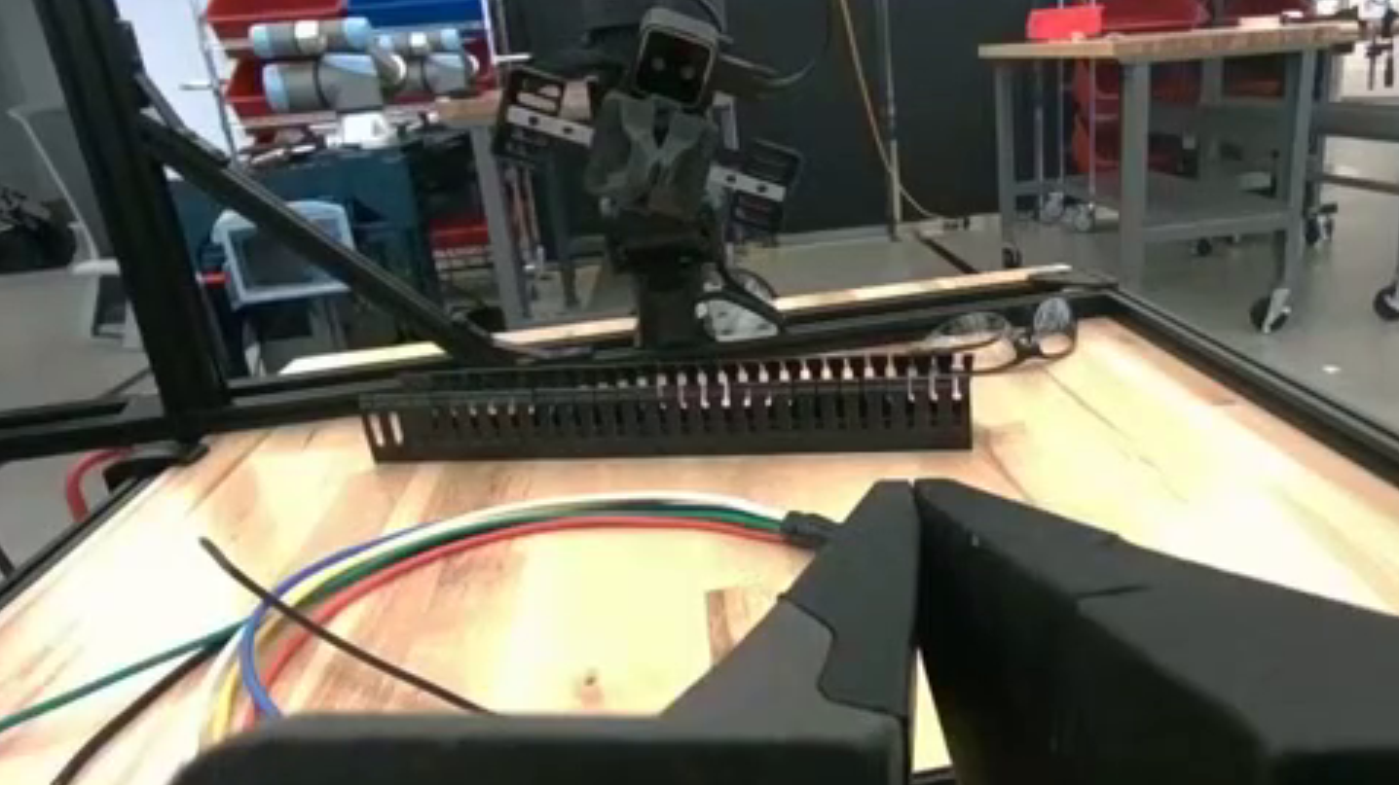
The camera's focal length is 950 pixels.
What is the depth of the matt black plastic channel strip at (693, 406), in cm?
63.5
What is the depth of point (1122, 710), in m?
0.055
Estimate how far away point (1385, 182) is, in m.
3.477
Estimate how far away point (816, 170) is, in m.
4.866
